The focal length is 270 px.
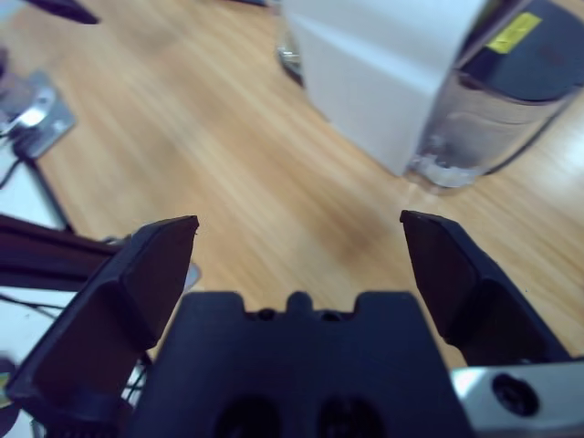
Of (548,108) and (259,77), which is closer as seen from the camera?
(548,108)

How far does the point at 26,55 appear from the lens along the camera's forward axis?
541 mm

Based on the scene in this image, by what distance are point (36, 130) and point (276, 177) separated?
44.2cm

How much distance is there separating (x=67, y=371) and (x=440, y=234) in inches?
4.28

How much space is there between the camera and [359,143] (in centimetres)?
35.7

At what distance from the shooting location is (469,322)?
0.080m

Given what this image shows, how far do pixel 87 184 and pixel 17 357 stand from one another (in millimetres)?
263

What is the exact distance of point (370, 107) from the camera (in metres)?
0.281

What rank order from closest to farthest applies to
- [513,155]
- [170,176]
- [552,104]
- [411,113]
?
[552,104], [411,113], [513,155], [170,176]

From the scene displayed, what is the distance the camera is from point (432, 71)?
7.69 inches

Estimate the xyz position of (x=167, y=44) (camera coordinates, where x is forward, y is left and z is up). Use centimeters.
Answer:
(47.3, 23.3, 32.9)

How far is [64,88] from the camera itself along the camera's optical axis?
48.8cm

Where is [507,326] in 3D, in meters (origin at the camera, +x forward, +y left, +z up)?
(0.067, -0.052, -0.024)

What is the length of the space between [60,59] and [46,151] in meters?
0.214

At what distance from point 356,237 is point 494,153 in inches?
6.27

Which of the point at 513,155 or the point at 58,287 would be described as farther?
the point at 513,155

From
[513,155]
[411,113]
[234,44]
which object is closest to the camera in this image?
[411,113]

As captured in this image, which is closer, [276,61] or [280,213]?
[280,213]

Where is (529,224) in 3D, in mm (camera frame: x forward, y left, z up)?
(307, -263, 8)

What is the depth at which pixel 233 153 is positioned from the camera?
15.47 inches

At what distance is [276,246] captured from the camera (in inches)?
13.62

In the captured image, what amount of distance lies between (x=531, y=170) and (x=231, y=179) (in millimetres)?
380

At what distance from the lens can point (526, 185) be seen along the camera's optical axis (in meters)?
0.319
